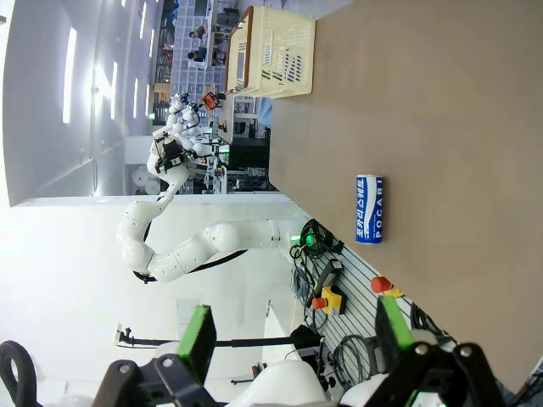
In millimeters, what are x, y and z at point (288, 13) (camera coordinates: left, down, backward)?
(-49, -580, -773)

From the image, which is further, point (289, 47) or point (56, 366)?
point (56, 366)

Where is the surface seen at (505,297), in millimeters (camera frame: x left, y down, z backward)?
(-308, 115, -312)

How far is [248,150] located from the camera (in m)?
3.091

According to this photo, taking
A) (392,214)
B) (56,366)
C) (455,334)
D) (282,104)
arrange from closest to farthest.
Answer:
(455,334) → (392,214) → (282,104) → (56,366)

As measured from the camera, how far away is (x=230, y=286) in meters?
2.099

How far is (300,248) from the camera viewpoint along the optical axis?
1.121 m

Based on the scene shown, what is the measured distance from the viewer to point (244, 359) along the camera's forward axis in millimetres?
2255

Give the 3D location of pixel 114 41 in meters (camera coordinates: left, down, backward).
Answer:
(2.704, -2.900, -4.202)

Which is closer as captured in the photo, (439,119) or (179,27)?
(439,119)

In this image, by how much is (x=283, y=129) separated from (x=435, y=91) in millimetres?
731

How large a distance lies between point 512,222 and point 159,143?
1.085 metres

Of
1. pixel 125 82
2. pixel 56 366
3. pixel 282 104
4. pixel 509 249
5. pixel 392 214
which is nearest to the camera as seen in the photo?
pixel 509 249

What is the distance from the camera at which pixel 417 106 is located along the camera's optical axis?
0.469m

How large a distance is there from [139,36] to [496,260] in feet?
22.706

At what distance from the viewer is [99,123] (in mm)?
3965

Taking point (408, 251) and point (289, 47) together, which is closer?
point (408, 251)

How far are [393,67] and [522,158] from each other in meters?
0.319

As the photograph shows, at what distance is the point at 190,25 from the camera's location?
5.181 meters

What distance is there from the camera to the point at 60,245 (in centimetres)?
175.0

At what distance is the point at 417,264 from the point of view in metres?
0.490

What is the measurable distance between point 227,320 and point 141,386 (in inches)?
86.62

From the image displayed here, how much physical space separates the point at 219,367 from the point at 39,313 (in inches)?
59.67
